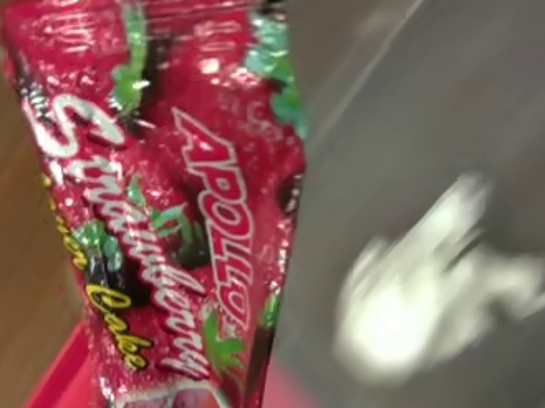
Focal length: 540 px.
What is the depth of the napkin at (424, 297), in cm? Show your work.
Real size ≈ 8.7 cm
Edge pixels: (339, 361), (491, 249)
Size in pixels = √((491 - 339)² + (361 - 249)²) = 189 px
Depth = focal length · real size / size in pixels = 540 · 8.7 / 189 = 24.9 cm
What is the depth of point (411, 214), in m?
0.260
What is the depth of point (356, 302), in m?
0.268
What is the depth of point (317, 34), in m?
0.300
